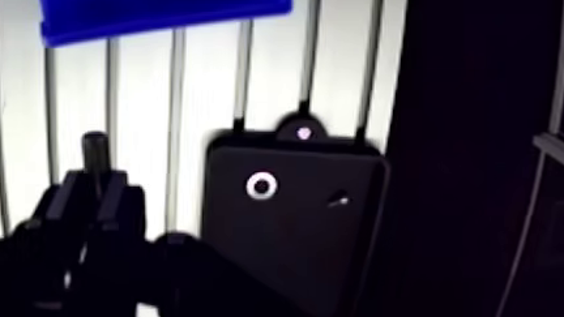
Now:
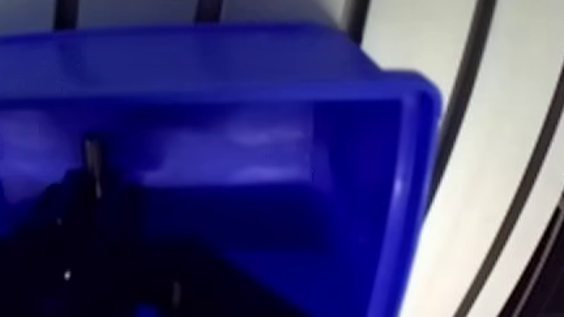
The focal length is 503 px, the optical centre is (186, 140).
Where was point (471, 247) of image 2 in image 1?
out of view
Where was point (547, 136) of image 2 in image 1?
out of view
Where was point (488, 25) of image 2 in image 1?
out of view
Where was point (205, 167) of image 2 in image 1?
out of view
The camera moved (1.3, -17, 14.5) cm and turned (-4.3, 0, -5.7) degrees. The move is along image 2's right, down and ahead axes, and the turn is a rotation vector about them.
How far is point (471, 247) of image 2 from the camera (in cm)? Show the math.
Match in image 1: out of view, so can't triangulate
Depth ≈ 19.7 cm
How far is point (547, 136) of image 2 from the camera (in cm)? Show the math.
Match in image 1: out of view, so can't triangulate
Depth ≈ 17.5 cm
